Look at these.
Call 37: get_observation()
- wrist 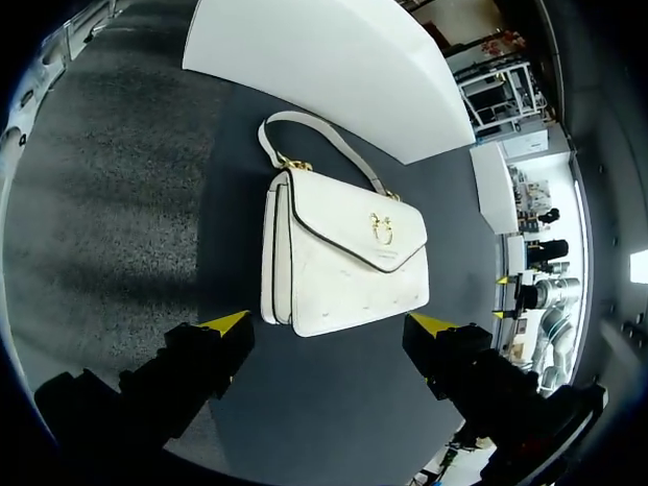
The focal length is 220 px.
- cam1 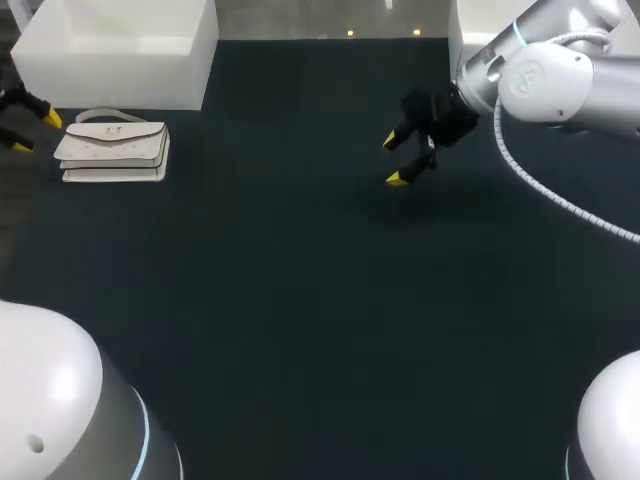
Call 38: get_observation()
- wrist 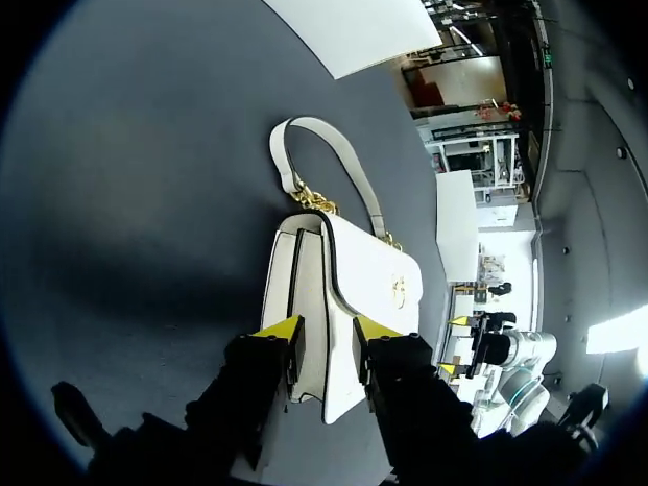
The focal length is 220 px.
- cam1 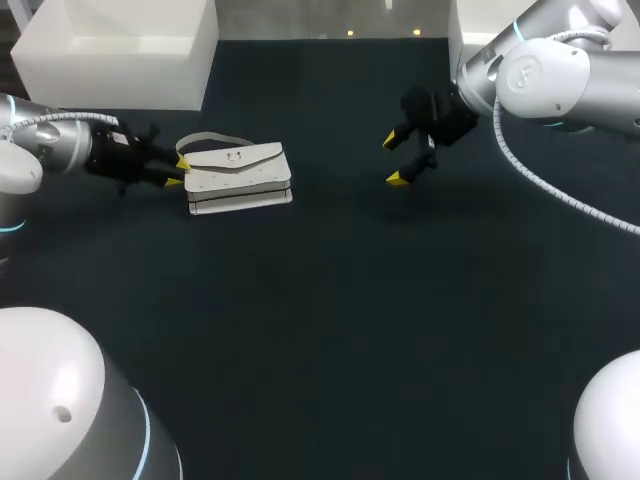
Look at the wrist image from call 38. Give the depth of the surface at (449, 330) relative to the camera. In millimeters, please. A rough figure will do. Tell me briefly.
Around 1195 mm.
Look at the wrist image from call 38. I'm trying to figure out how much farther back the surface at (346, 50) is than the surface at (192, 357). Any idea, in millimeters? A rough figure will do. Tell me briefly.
Looks like 75 mm.
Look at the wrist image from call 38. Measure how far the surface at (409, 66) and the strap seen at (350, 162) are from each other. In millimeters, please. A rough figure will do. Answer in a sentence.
I'd say 5029 mm.
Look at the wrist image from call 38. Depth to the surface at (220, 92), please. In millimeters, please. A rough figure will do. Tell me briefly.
118 mm from the camera.
